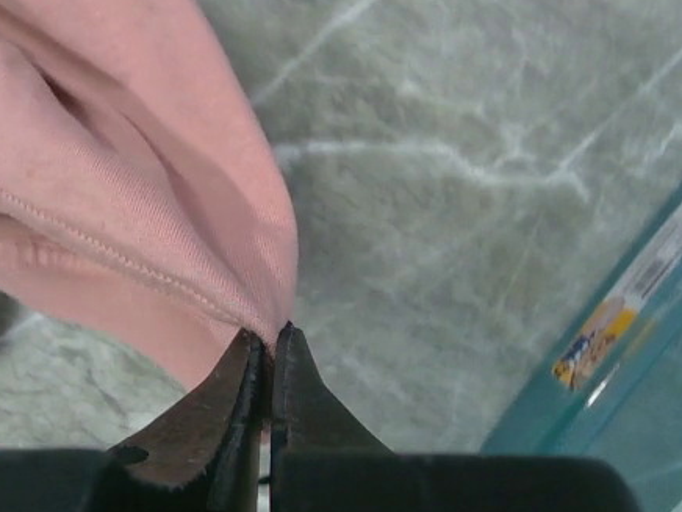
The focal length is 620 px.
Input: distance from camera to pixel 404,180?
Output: roughly 29 centimeters
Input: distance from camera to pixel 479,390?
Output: roughly 31 centimeters
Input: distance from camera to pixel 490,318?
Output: roughly 31 centimeters
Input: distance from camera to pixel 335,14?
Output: roughly 28 centimeters
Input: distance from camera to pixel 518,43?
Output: roughly 29 centimeters
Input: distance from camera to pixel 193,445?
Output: roughly 8 centimeters
